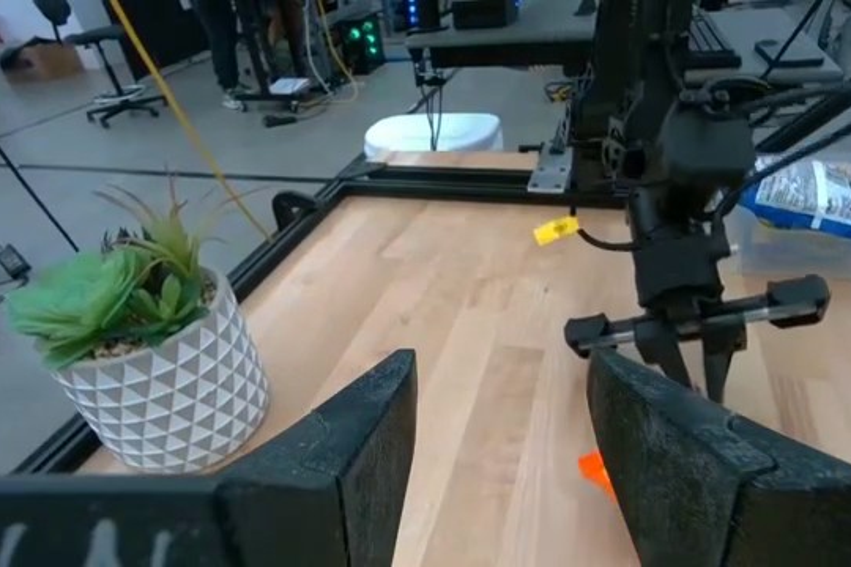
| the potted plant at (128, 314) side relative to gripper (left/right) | left |
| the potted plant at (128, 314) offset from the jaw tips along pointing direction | 22.0 centimetres |
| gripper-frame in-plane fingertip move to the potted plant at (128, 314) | left 23.3 centimetres / down 7.8 centimetres |
